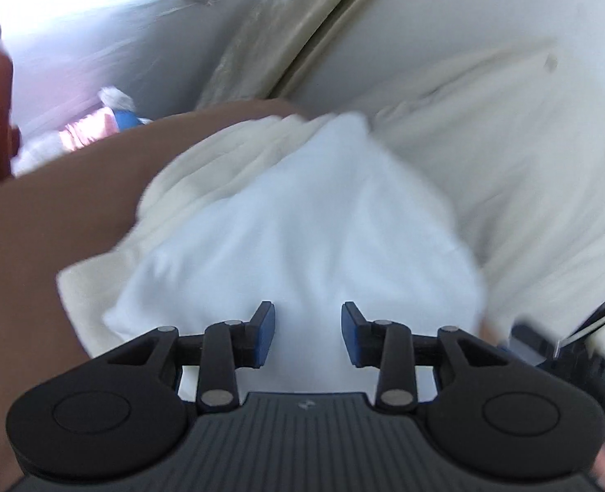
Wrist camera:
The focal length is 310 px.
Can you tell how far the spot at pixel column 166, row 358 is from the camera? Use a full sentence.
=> The distance from the camera to the spot at pixel column 166, row 358 is 3.0 in.
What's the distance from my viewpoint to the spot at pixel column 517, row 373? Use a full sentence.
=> In this image, the depth of the spot at pixel column 517, row 373 is roughly 2.4 in.
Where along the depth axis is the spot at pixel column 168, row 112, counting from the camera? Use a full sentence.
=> The spot at pixel column 168, row 112 is at a depth of 33.3 in.
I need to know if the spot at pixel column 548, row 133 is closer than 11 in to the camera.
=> no
